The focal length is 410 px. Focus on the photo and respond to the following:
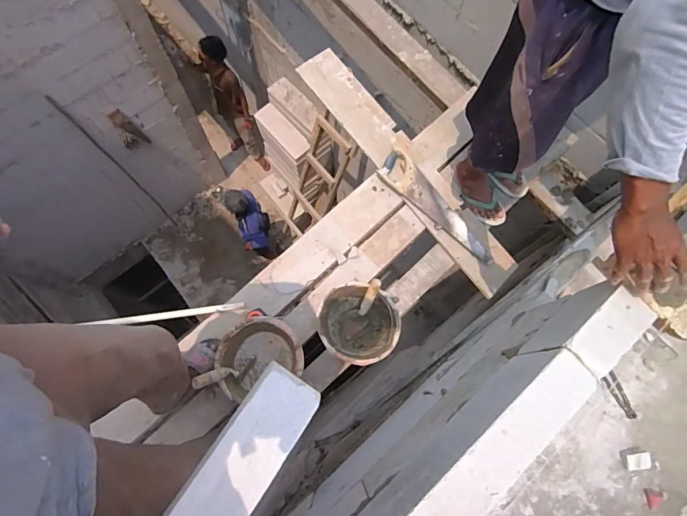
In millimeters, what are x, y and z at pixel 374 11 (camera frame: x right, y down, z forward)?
(150, -1177, 1938)

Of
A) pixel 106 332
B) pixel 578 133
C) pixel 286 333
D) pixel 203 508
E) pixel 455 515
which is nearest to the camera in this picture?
pixel 203 508

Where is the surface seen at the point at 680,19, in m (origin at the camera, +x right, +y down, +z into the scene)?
(0.353, -0.249, 0.424)

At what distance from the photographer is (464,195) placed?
1523mm

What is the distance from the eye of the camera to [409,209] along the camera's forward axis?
1.493 meters

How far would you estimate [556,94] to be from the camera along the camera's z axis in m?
0.869

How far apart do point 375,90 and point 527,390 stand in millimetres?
2340

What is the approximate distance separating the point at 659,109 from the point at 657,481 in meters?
1.436

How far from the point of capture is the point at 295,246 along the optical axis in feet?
4.857

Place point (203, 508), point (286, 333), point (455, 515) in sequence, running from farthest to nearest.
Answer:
point (286, 333) → point (455, 515) → point (203, 508)

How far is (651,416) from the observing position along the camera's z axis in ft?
4.621

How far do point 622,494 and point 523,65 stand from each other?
1.386 metres

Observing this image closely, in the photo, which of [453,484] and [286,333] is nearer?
[453,484]

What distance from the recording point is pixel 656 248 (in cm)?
58.2

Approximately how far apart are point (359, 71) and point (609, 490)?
8.144ft

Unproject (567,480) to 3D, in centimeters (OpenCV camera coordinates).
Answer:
(74.0, 73.5, 134.1)

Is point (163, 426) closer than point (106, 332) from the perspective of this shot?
No

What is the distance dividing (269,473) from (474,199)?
1277mm

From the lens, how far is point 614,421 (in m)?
1.402

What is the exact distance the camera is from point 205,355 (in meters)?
1.305

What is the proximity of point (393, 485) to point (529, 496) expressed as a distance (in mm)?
882

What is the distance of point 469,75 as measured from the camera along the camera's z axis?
1992 mm
